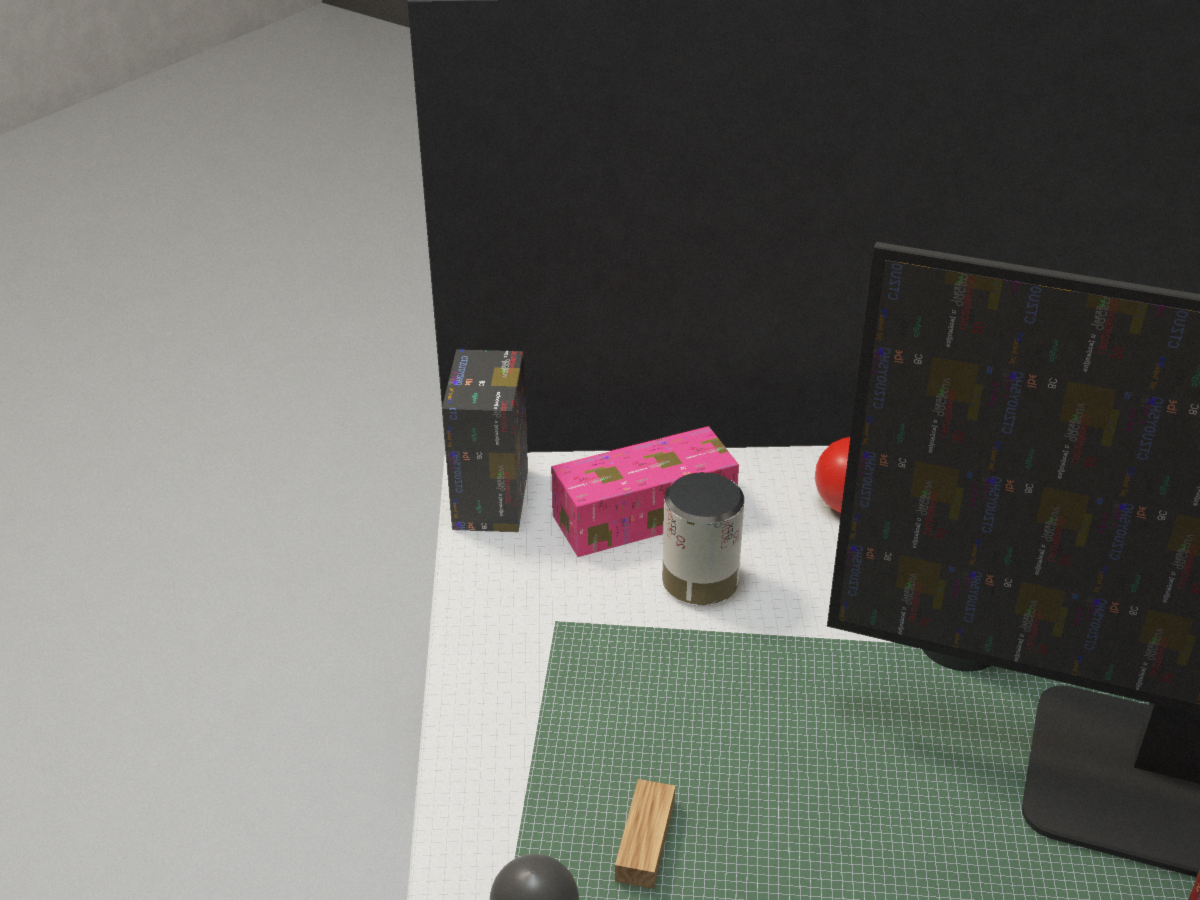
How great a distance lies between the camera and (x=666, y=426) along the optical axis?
5.586ft

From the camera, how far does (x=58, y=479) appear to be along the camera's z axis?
299.4cm

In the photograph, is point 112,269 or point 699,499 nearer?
point 699,499

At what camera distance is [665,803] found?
45.98 inches

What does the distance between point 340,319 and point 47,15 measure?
5.334 feet

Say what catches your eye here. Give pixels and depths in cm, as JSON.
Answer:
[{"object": "can", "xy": [702, 538], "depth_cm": 132.8}]

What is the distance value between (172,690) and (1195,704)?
184.8 centimetres

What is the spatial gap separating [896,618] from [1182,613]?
0.219 meters

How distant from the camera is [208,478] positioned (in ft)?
9.827

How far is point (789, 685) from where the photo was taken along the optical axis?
1.299 metres

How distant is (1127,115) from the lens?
1485 millimetres

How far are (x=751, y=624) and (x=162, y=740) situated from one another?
4.643 feet

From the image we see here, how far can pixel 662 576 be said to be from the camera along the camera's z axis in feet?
4.596

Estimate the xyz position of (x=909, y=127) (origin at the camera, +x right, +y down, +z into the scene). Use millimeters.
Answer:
(316, -329, 1485)

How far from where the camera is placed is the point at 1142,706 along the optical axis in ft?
4.148

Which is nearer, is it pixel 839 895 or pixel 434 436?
pixel 839 895

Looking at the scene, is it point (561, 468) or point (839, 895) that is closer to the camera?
point (839, 895)

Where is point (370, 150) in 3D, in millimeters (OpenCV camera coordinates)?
(-667, -871, 4226)
